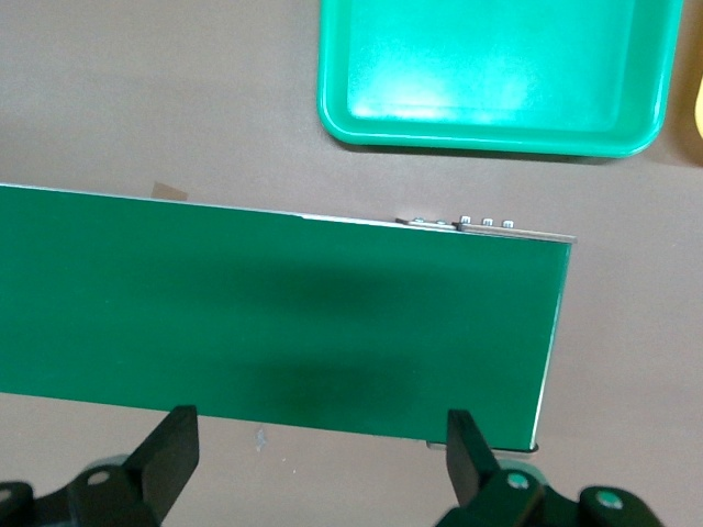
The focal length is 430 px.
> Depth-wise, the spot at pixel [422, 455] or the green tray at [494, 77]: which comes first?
The green tray at [494, 77]
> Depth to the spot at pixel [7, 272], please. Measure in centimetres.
28.9 cm
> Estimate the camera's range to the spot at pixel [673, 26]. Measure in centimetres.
29.8 cm
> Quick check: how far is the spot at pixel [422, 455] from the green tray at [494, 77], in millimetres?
323 mm
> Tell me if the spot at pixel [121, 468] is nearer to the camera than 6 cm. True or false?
False
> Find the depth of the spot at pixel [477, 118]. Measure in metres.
0.332 m
